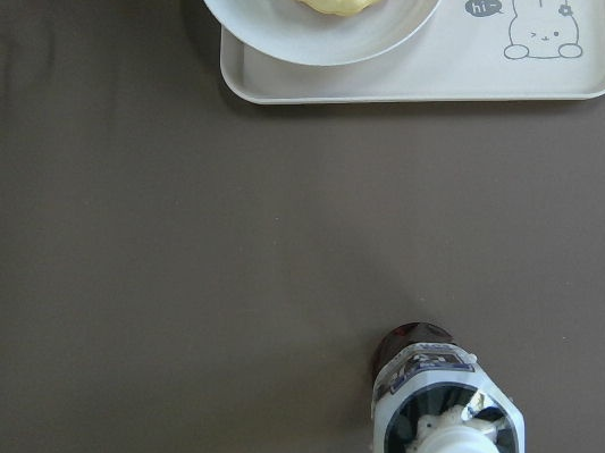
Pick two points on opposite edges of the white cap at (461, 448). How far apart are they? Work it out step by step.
Physical size ≈ 2.6 cm
Opposite edges: (419, 448), (495, 448)
Size in pixels = 495 − 419 = 76 px
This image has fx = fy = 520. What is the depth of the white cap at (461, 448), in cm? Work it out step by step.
Distance from the camera = focal length × physical size ÷ size in pixels = 520 × 2.6 ÷ 76 = 17.8 cm
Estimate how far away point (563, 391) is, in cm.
37.2
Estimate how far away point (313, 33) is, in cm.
40.7
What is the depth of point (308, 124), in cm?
40.6
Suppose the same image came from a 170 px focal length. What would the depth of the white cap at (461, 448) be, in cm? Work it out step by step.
Distance from the camera = focal length × physical size ÷ size in pixels = 170 × 2.6 ÷ 76 = 5.8 cm
